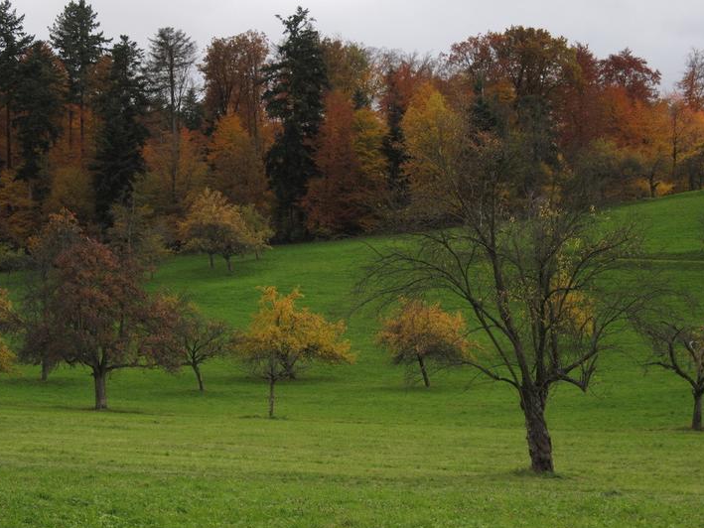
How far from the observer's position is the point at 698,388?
3947cm

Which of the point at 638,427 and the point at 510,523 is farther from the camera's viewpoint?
the point at 638,427

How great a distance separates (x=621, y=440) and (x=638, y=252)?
13.6 meters

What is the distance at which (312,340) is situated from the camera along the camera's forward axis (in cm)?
5396

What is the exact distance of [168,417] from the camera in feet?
135

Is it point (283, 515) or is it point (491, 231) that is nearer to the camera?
point (283, 515)

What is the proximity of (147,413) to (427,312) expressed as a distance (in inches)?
765

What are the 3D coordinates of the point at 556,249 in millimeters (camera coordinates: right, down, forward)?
(5212, -368, 22605)

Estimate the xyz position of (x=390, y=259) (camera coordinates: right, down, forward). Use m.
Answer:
(1.01, -0.12, 22.98)

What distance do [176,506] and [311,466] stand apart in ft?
30.2

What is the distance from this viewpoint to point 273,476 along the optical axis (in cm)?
1844

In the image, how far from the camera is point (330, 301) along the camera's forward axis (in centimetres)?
6883

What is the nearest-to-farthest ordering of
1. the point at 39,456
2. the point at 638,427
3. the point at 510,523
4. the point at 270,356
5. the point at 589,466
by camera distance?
the point at 510,523 < the point at 39,456 < the point at 589,466 < the point at 638,427 < the point at 270,356

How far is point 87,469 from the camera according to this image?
17649 mm

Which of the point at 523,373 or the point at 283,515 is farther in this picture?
the point at 523,373

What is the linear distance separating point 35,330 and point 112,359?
14.5ft

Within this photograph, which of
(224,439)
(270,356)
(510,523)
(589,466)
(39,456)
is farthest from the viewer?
(270,356)

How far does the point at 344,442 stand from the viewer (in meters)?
31.4

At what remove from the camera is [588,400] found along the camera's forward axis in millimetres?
47343

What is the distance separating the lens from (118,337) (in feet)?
153

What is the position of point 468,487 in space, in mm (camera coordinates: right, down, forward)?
(2326, 4487, 17789)

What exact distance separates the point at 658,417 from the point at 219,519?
34456mm

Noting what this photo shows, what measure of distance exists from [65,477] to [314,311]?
5102cm
